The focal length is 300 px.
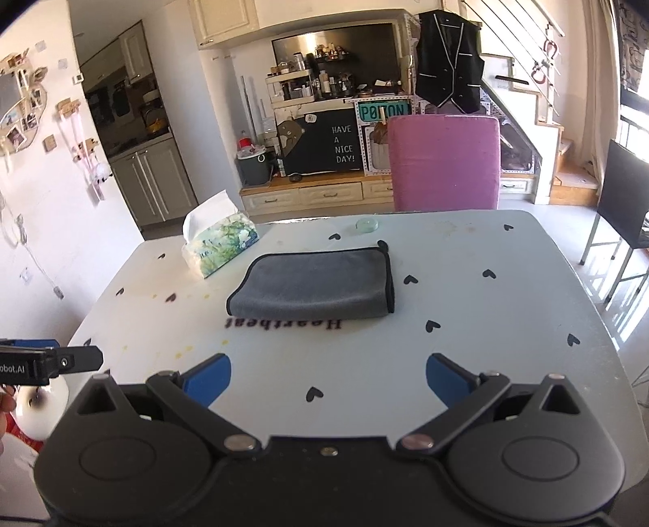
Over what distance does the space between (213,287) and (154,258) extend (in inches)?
12.29

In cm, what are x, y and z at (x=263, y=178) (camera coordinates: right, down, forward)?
(-54.6, -83.0, 229.1)

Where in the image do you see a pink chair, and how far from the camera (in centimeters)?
[443,162], 171.6 centimeters

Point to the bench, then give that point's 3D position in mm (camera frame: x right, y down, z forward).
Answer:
(507, 324), at (287, 70, 429)

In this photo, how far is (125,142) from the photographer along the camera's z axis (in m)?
2.296

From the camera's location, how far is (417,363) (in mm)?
414

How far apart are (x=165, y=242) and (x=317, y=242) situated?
1.648 feet

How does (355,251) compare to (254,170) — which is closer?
(355,251)

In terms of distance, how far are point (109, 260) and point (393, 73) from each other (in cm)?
228.5

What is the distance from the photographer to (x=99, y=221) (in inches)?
40.54

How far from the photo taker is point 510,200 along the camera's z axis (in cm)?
207.5

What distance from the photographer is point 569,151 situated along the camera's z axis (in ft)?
6.558

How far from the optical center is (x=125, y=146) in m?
2.173

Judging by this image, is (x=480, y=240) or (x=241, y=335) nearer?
(x=241, y=335)

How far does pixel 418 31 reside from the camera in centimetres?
133.3

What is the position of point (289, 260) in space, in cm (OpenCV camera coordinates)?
(-8.9, -4.4, 63.5)

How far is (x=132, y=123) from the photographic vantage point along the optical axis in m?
2.264

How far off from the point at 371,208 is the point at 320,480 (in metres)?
2.249

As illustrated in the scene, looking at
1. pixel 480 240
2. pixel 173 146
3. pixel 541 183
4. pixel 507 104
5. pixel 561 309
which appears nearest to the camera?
pixel 561 309
